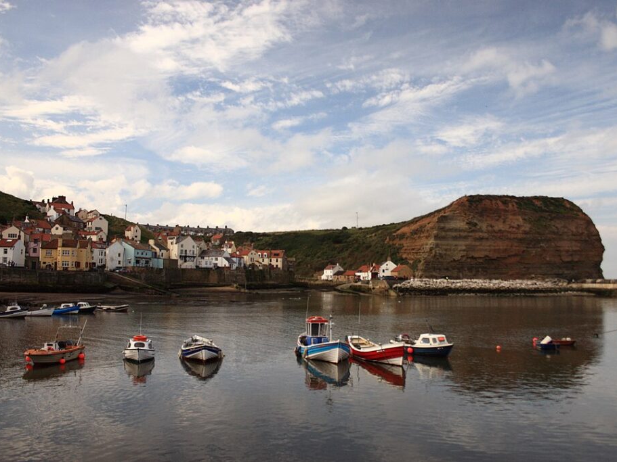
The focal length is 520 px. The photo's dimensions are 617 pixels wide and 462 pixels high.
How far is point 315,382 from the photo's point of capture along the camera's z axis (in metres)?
29.6

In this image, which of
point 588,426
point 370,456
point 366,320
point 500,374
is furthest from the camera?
point 366,320

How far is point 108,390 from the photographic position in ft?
87.2

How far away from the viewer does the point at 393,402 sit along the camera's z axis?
25540mm

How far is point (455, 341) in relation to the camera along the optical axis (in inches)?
1790

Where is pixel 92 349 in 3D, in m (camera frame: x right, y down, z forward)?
(-15.92, 8.75, 38.20)

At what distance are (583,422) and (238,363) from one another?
20362mm

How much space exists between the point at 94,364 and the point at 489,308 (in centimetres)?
6045

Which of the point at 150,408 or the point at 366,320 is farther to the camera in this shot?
the point at 366,320

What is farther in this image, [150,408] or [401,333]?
[401,333]

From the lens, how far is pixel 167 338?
43.5 m

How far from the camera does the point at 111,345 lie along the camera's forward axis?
40.1 metres

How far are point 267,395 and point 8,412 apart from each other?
457 inches

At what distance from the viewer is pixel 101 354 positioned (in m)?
36.2

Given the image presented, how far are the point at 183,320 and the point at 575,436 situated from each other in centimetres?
4311

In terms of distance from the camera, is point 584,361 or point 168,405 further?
point 584,361

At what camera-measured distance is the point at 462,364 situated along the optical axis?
35.4 m

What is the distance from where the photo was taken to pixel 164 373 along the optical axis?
30.8 meters

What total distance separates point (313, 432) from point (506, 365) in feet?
63.7

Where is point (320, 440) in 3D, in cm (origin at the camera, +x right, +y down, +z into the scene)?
(47, 807, 1993)

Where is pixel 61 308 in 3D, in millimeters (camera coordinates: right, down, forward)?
(-29223, 9230, 61291)

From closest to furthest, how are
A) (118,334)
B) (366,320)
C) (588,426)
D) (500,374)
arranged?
(588,426)
(500,374)
(118,334)
(366,320)

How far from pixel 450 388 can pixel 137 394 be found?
54.6ft
